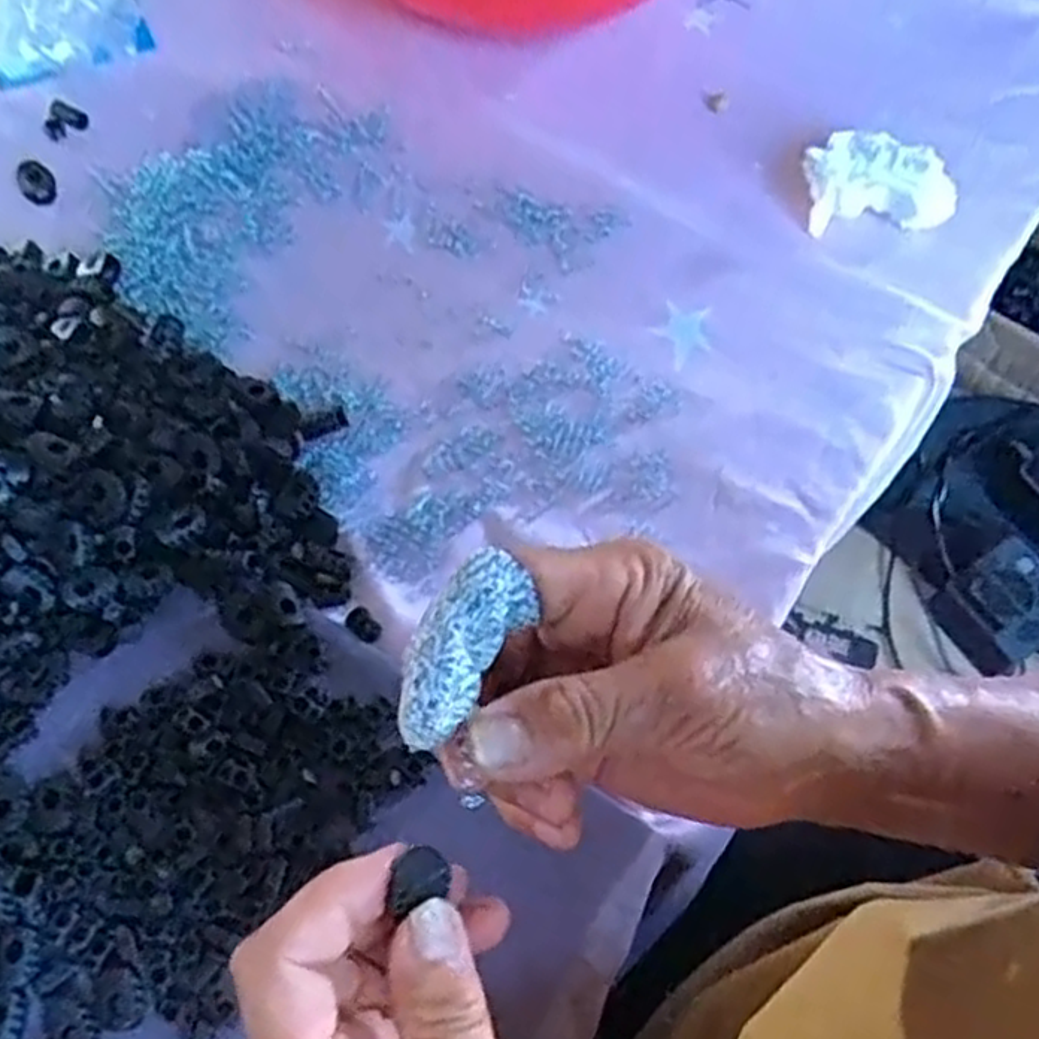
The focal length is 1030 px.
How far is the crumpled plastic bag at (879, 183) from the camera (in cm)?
51.0
